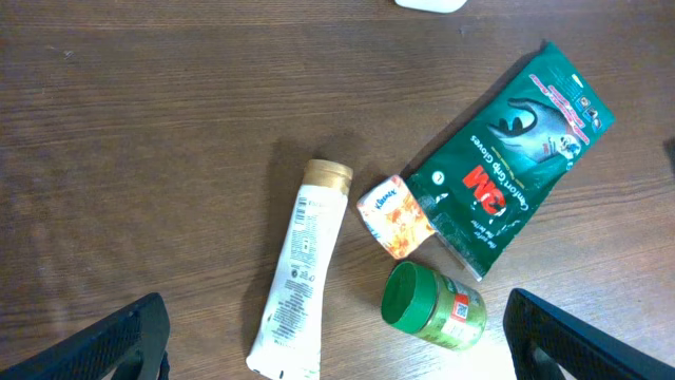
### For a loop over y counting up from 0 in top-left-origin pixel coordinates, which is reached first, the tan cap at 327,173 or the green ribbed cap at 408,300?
The tan cap.

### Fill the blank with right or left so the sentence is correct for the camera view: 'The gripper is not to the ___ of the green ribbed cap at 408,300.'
Right.

